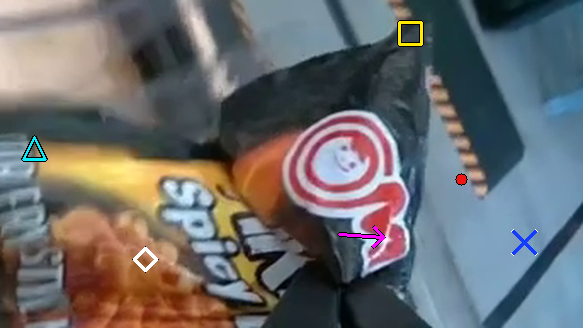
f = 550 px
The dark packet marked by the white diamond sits 0.10 metres from the camera.
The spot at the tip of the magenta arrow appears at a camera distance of 0.10 metres.
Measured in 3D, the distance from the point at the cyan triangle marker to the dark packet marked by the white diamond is 0.03 metres.
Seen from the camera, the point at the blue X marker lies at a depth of 2.22 metres.
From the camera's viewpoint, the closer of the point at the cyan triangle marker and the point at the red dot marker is the point at the cyan triangle marker.
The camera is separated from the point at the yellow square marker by 0.12 metres.
